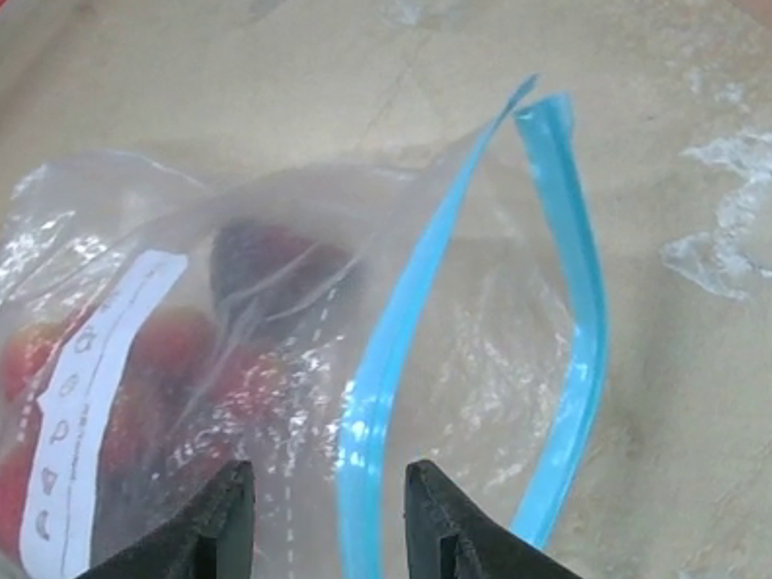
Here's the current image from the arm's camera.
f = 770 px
[request] A gripper heading camera-left to come level with the teal zip strip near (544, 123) halts here. Which error is this, stopped short or overshot?
[reply] Overshot
[request] Which side of the teal zip strip is its near side to the gripper, left or right, as the camera sees it?
[reply] Left
